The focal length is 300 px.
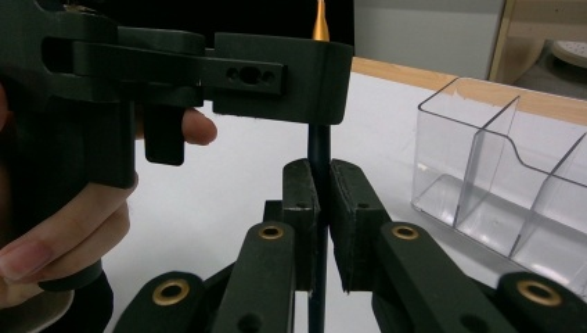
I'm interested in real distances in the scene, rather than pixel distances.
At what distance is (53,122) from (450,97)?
24.7cm

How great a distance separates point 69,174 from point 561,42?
204.4cm

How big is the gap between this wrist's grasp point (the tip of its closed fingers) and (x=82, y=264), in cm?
12.0

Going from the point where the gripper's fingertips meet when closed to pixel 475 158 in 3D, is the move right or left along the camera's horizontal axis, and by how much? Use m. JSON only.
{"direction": "right", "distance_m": 0.110}

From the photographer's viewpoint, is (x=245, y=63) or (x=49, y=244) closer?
(x=245, y=63)

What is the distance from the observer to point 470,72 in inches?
53.16

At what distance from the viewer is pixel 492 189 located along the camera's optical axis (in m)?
0.20

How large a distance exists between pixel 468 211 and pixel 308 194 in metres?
0.20

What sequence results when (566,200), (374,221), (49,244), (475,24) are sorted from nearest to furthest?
(374,221) → (49,244) → (566,200) → (475,24)

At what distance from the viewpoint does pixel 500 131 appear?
0.21 m

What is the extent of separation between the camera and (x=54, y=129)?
0.396ft

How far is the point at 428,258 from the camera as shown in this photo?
0.06 meters

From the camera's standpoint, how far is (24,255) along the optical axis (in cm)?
11.9

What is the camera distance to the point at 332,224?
88mm

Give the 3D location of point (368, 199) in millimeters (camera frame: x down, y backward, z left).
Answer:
(8, -73, -19)

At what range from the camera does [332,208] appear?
8.6cm

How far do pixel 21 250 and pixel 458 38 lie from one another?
61.34 inches

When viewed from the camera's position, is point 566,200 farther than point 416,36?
No

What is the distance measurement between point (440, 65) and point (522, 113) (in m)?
1.39

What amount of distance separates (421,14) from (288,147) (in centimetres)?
131.0

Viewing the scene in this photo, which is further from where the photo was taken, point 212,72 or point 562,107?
point 562,107

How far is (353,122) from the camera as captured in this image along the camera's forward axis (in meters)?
0.40

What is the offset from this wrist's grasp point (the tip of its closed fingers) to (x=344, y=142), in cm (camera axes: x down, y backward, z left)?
(-3.6, -25.5, -5.3)

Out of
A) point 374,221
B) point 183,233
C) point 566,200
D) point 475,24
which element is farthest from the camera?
point 475,24

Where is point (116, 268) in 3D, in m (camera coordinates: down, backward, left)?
(0.095, -0.278, 0.164)

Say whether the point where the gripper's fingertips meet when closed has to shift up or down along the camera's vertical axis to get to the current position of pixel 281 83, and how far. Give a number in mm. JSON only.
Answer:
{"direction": "up", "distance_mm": 31}

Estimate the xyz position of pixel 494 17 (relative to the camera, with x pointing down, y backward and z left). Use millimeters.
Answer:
(-584, -1173, -794)
